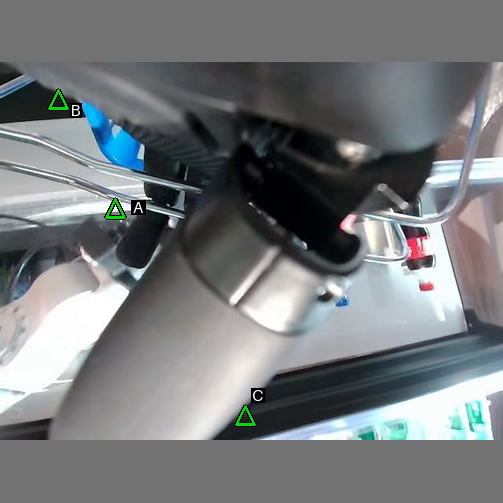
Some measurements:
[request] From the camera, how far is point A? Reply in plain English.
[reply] 389 millimetres.
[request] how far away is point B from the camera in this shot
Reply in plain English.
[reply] Somewhere near 564 millimetres.
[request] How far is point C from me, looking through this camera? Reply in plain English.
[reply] Depth: 389 millimetres.
